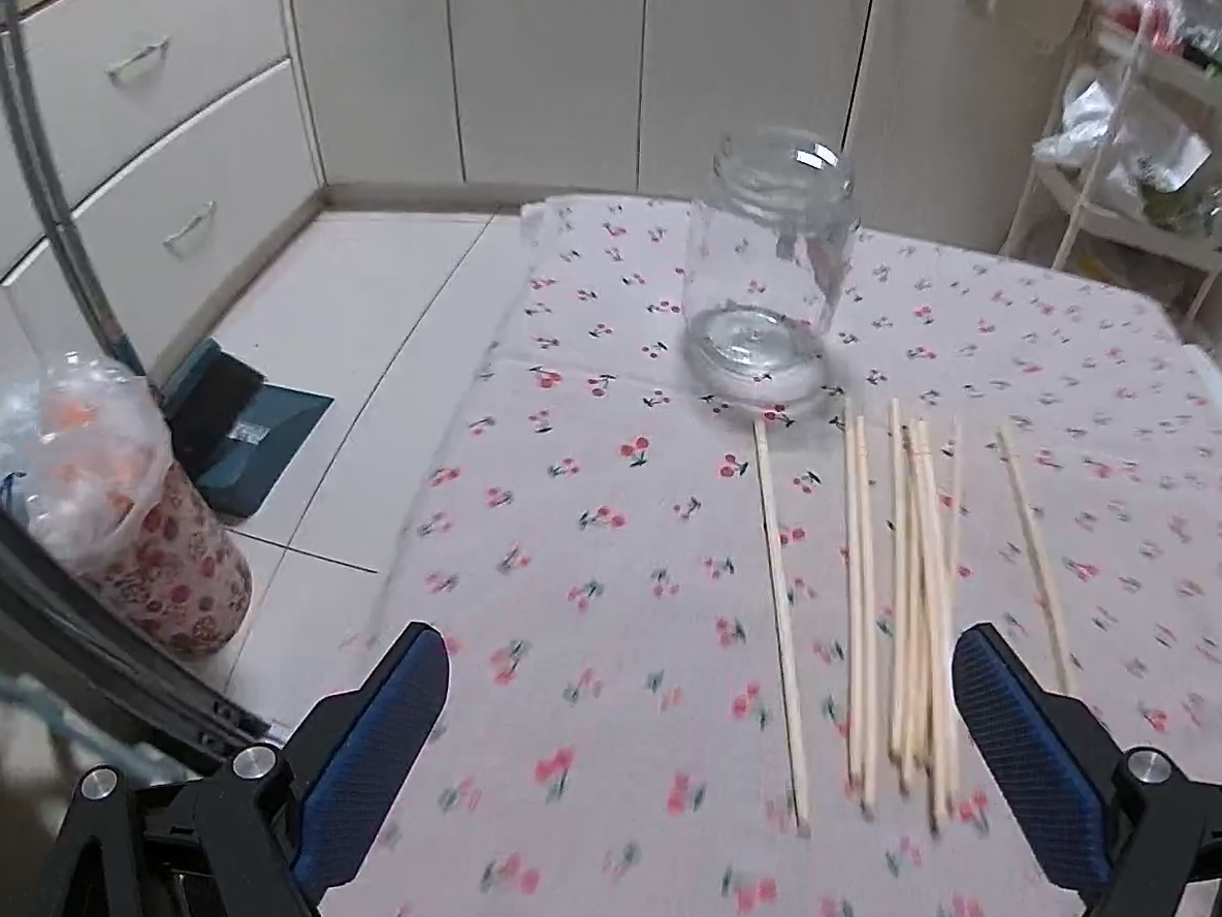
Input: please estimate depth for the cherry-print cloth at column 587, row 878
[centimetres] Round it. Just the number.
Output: 18
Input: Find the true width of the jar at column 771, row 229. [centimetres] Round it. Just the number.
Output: 8
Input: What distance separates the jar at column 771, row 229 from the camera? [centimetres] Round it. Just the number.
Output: 27
